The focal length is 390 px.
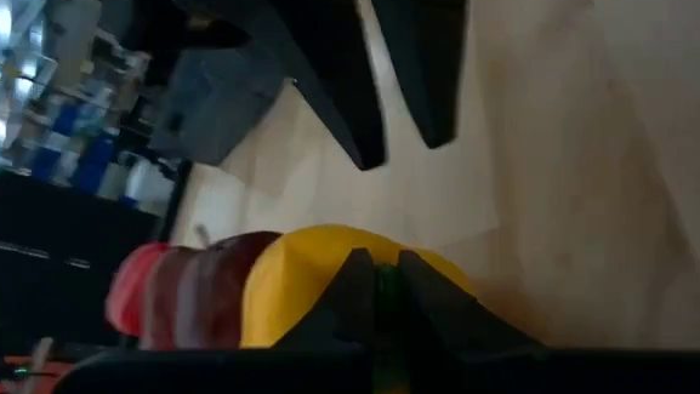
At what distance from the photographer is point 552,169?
12.8cm

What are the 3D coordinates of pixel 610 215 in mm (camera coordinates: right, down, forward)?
(74, 5, 110)

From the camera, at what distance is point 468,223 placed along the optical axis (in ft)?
0.474

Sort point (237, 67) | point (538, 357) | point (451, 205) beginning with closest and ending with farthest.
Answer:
point (538, 357)
point (451, 205)
point (237, 67)

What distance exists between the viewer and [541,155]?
0.132 m

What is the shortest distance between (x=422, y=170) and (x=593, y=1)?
8.6cm

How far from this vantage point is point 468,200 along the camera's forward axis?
148 millimetres

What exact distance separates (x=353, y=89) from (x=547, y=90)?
0.078 meters

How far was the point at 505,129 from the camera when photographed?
0.483 ft

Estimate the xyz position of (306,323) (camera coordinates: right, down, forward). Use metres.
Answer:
(-0.007, 0.021, 0.066)

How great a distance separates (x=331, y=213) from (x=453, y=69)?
0.128 meters

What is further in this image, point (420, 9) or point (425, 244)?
point (425, 244)

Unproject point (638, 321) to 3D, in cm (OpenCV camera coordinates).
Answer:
(7.3, 3.1, 9.6)

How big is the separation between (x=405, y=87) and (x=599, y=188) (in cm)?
6.5

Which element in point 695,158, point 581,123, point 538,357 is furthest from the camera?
point 581,123

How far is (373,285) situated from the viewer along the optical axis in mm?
82

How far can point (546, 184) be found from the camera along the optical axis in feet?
0.418

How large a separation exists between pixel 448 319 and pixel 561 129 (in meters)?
0.093

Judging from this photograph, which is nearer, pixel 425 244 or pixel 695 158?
pixel 695 158

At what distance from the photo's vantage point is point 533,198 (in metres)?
0.130

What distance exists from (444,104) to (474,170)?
0.047 m

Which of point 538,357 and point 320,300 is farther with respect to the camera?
point 320,300

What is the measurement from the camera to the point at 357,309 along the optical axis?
0.231ft
